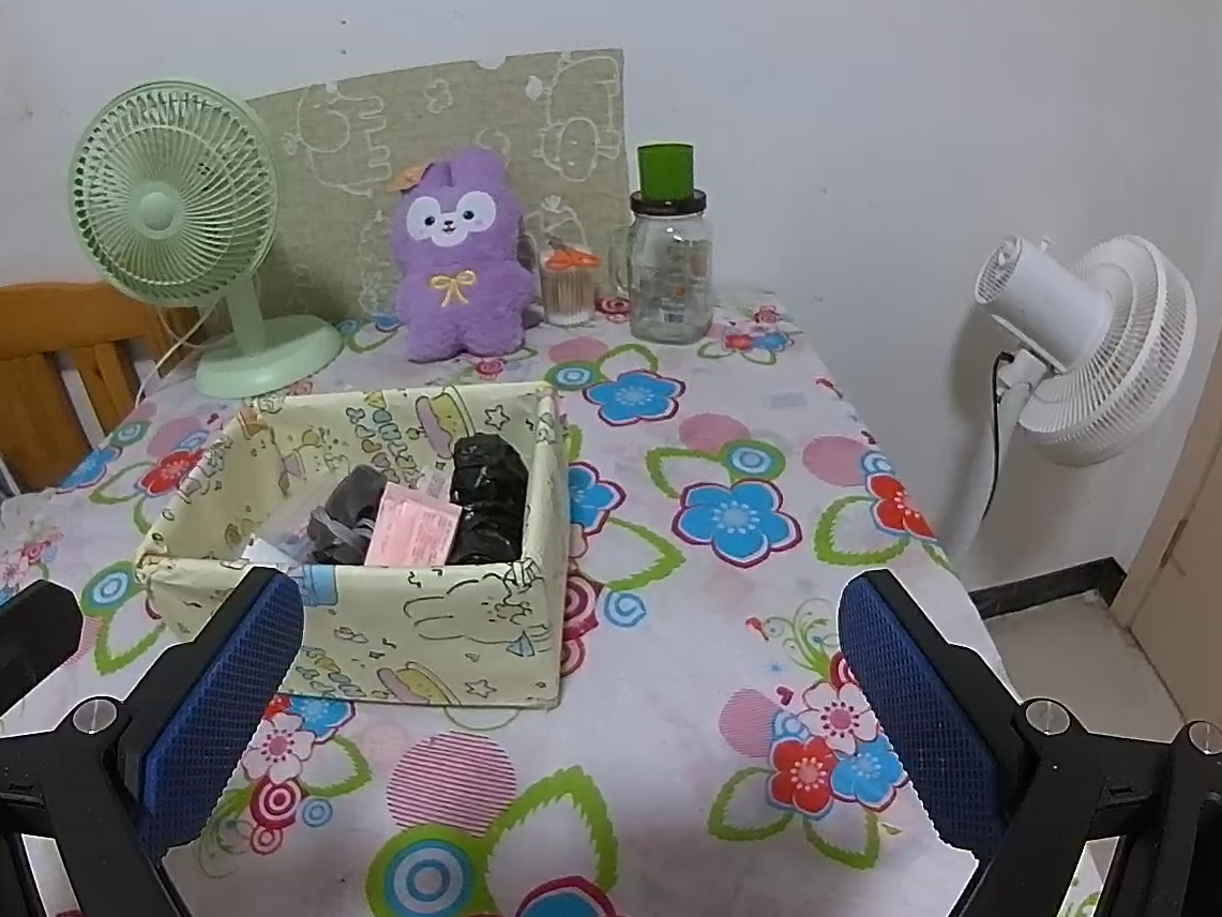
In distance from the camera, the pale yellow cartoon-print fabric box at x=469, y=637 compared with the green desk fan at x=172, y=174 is closer.
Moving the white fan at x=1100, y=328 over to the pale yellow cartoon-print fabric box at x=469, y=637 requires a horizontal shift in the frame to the left.
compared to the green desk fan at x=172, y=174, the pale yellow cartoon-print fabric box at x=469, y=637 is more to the right in this shot.
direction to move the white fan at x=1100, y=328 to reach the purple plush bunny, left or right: left
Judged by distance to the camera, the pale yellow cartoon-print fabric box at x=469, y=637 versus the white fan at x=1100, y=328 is closer.
